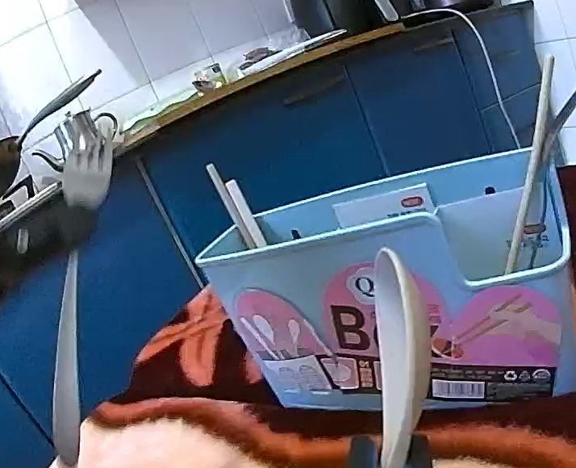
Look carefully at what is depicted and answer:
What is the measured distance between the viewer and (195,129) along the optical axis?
2.736 ft

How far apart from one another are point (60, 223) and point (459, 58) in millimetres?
1183

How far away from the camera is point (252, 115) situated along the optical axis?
0.888 metres

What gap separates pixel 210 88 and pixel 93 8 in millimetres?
448

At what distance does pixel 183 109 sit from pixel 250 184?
193 mm

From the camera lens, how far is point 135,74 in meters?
1.256

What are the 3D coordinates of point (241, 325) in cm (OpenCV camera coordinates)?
(-2.7, 5.1, 27.8)

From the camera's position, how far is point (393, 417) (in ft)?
0.361

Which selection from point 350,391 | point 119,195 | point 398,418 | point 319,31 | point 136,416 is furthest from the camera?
point 319,31

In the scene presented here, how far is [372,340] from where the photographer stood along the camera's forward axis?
23.2cm

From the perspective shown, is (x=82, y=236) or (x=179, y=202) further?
(x=179, y=202)

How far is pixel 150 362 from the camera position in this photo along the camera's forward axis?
1.446ft

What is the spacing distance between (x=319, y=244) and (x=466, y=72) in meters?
1.140

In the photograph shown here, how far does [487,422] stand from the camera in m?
0.204

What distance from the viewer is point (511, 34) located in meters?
1.277

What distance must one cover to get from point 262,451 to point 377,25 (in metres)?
1.197

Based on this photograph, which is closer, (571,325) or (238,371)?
(571,325)

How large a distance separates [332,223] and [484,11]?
122.0 centimetres

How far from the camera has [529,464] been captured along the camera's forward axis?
6.68 inches

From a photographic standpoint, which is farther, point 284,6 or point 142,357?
point 284,6

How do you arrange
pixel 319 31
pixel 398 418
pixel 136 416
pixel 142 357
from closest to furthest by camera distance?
pixel 398 418 → pixel 136 416 → pixel 142 357 → pixel 319 31

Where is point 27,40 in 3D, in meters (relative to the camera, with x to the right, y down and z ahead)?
(-0.696, -0.526, 1.102)

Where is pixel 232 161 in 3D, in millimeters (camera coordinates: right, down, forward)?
(-100, -129, 874)
